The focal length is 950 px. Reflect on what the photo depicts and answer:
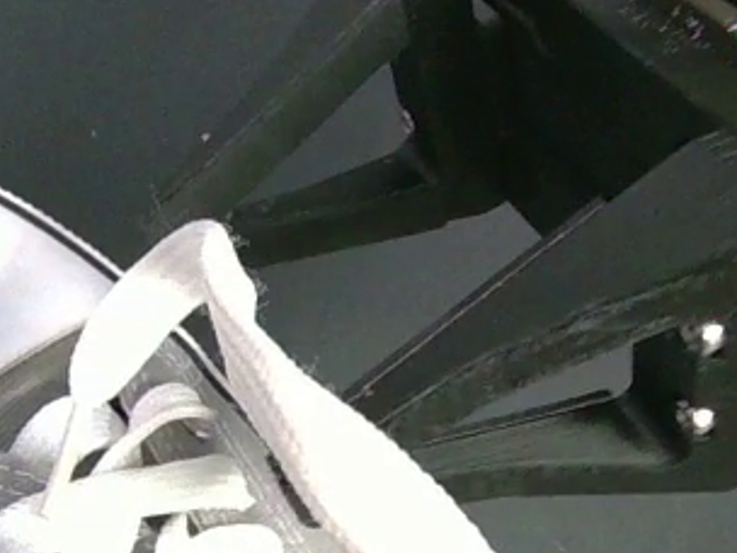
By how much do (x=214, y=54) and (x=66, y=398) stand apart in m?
0.152

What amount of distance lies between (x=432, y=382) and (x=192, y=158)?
68mm

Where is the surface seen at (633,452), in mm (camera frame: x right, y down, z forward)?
(45, 30, 154)

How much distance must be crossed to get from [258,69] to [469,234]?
0.083 metres

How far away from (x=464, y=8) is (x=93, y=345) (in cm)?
8.9

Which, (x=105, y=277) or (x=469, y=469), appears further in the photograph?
(x=105, y=277)

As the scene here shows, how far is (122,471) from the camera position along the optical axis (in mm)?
160

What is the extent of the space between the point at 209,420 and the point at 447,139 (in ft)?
0.241

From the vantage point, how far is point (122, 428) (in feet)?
0.553

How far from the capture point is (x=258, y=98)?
6.83 inches

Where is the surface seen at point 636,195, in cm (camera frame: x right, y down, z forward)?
(3.7, -1.1, 12.9)

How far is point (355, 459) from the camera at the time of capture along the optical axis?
9.5 centimetres

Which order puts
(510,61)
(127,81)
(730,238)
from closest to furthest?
1. (730,238)
2. (510,61)
3. (127,81)

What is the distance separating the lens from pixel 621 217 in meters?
0.129

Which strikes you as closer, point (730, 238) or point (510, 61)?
point (730, 238)

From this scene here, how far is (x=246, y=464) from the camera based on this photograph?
6.98 inches

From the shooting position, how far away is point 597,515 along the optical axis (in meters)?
0.291

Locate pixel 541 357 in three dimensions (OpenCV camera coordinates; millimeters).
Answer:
(24, 11, 128)

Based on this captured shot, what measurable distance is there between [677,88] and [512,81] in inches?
2.30

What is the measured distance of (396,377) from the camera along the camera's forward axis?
13.3 cm

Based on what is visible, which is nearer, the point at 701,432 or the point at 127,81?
the point at 701,432

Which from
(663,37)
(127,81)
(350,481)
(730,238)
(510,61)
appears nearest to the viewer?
(350,481)

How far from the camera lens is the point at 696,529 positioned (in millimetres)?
314
